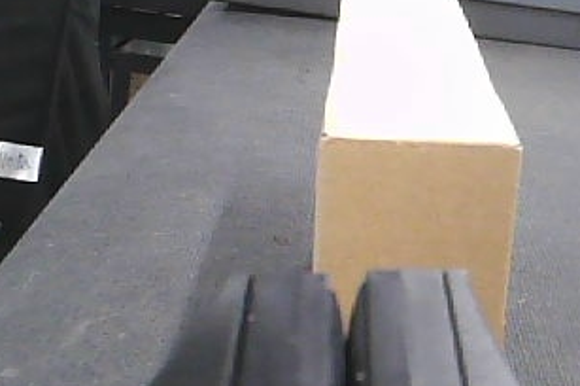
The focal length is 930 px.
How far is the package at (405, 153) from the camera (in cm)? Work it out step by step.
Real size ≈ 5.1 cm
Endpoints: (319, 144), (520, 165)
Apparent size = √((520 − 319)² + (165 − 144)²) = 202 px
Distance = focal length × real size ÷ apparent size = 930 × 5.1 ÷ 202 = 23.5 cm
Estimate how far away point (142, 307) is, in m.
0.410
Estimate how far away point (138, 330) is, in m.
0.394
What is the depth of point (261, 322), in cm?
9.5
